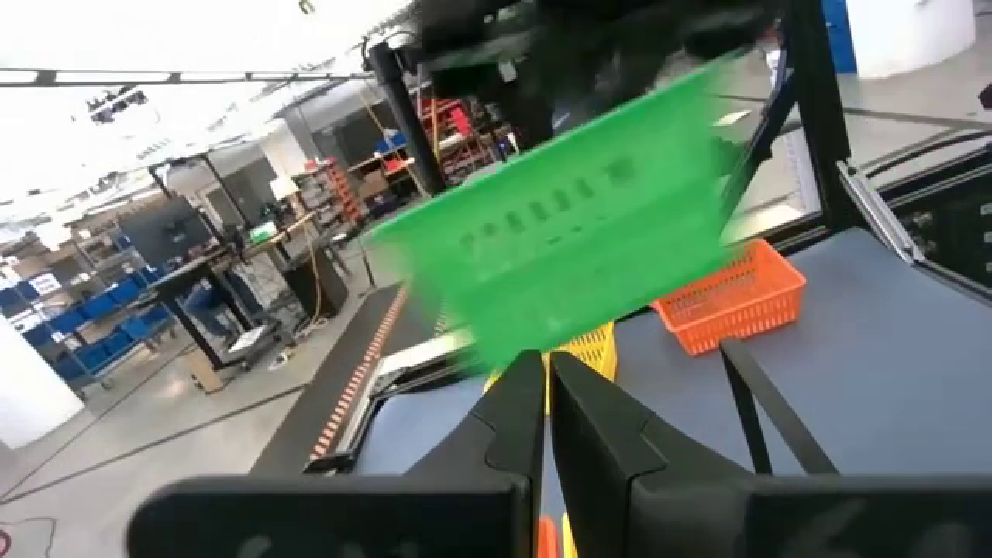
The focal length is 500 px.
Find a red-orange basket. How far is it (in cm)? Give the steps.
Location: (721, 316)
Edge pixels: (679, 339), (792, 268)
Span in the image = sqrt((792 - 679)**2 + (339 - 268)**2) = 133 px
True span ~ 14.6 cm
Depth = focal length * true span / span in the image = 500 * 14.6 / 133 = 54.9 cm
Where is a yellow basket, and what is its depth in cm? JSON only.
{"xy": [594, 346], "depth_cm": 64.9}
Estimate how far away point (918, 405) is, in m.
0.40
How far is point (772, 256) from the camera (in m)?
0.59
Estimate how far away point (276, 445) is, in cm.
239.6
